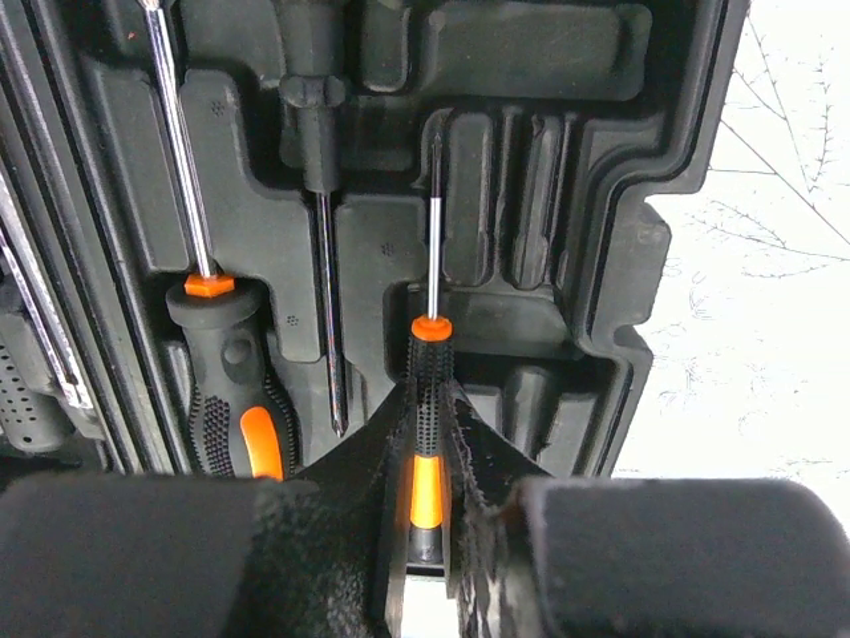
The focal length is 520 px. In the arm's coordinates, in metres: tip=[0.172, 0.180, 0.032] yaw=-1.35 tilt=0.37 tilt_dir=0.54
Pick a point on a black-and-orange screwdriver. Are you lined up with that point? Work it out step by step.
Black-and-orange screwdriver: at (429, 358)
Spot straight below the gripper: (429, 379)
Gap right in the image ≈ 0.001 m
Gap up in the image ≈ 0.012 m
Image right, in the arm's axes = (cos(yaw), sin(yaw)) = (cos(-1.35), sin(-1.35)) = (0.219, -0.976)
Image up, in the arm's axes = (-sin(yaw), cos(yaw)) = (0.976, 0.219)
Move = gap right × image right + gap up × image up = 0.001 × (0.219, -0.976) + 0.012 × (0.976, 0.219) = (0.012, 0.002) m
Goal = tip + move = (0.172, 0.180) + (0.012, 0.002) = (0.184, 0.182) m
Length of the move = √(0.012² + 0.002²) = 0.012 m
Lined up (within 0.02 m)? 0.012 < 0.02, so yes
